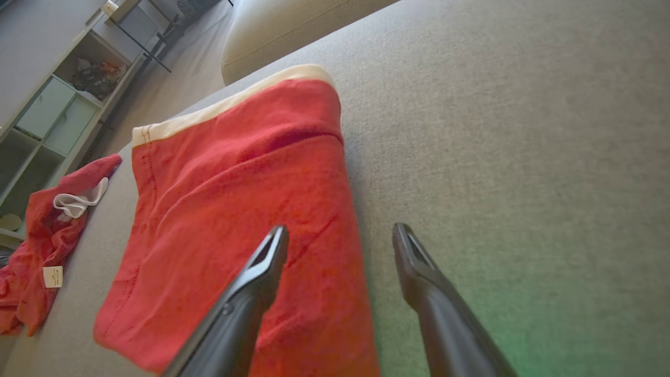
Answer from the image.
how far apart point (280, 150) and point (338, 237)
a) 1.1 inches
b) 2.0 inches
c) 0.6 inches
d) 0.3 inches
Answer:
b
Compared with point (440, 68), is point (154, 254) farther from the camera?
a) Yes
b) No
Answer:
b
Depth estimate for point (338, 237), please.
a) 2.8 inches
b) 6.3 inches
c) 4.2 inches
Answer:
c
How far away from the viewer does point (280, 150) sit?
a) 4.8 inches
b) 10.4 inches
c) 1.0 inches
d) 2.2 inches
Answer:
a
